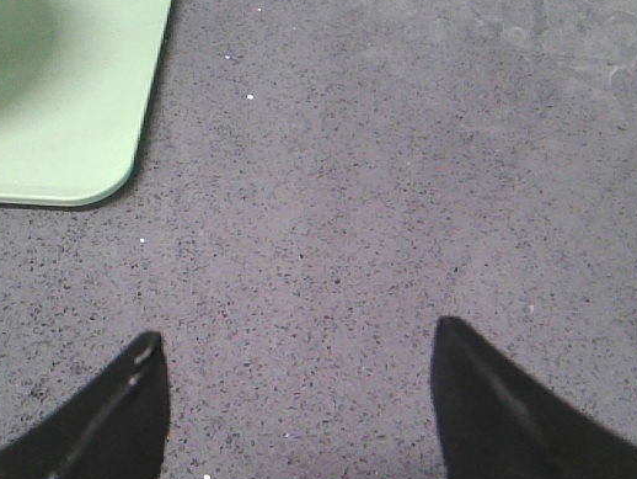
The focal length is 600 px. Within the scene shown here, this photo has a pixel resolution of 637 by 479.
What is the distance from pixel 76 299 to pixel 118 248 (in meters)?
0.038

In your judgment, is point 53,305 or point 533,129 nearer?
point 53,305

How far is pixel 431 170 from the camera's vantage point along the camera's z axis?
1.365 feet

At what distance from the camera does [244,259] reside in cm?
35.8

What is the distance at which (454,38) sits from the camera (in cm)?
50.7

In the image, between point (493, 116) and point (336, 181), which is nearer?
point (336, 181)

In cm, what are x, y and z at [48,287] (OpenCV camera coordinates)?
(-14.9, 2.6, 33.3)

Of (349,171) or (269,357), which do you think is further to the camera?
(349,171)

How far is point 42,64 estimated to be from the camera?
0.433 m

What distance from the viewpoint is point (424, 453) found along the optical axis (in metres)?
0.306

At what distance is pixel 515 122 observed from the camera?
1.488ft

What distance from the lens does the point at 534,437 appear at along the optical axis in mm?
77

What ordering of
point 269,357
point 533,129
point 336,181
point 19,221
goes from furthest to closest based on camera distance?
1. point 533,129
2. point 336,181
3. point 19,221
4. point 269,357

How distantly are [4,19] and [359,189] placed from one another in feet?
1.021

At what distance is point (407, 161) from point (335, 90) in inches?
3.33

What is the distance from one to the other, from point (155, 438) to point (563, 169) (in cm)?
39.2

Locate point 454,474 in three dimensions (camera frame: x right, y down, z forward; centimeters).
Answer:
(2.3, 4.0, 10.7)

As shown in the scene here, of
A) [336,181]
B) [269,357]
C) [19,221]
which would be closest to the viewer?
[269,357]

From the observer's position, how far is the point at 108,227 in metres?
0.360

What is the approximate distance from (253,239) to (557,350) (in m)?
0.182

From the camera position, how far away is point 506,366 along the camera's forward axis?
0.316 feet

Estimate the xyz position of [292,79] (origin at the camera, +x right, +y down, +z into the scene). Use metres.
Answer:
(-0.020, -0.122, 0.456)

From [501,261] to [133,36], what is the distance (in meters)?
0.320
